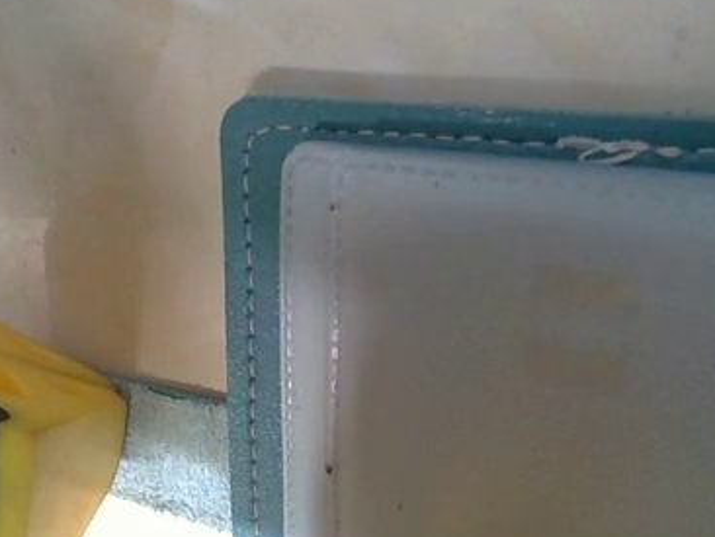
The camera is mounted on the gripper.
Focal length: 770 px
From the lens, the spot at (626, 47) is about 74mm away.
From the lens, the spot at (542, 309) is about 79mm away.
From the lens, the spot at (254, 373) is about 98mm away.
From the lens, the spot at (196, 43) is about 95mm away.
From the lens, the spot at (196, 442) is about 111mm away.
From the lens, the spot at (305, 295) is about 91mm away.
